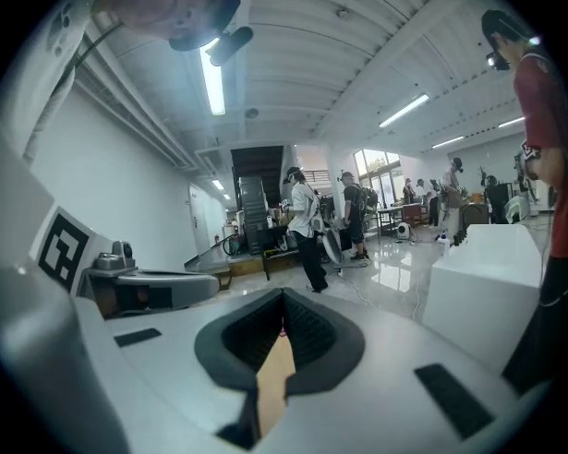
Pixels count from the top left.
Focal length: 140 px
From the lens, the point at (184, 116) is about 1532 mm away.
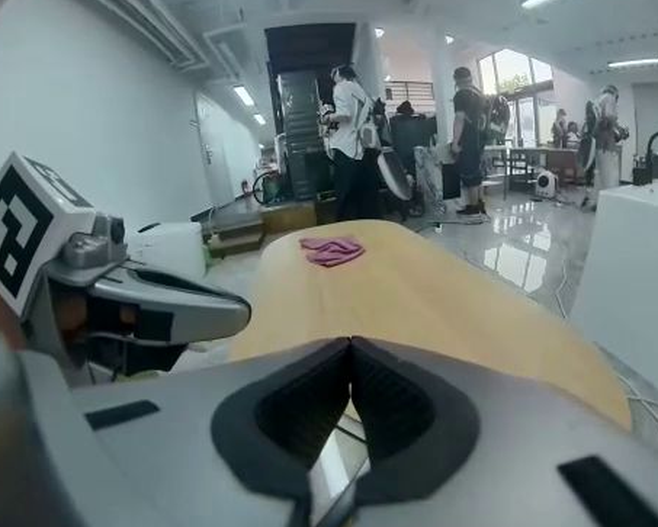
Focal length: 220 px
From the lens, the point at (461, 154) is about 1776 mm away.
